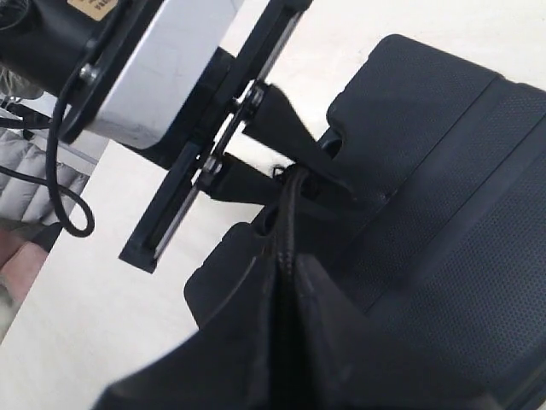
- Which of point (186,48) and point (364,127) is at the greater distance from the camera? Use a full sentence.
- Of point (186,48) and point (364,127), the more remote from the camera is point (364,127).
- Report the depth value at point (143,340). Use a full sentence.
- As far as I can tell, point (143,340) is 17.3 in from the camera.
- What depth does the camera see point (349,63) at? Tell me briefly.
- Point (349,63) appears at a camera distance of 16.7 in.
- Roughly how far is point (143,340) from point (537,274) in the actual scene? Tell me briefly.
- Between point (143,340) and point (537,274), the distance is 14.6 in.
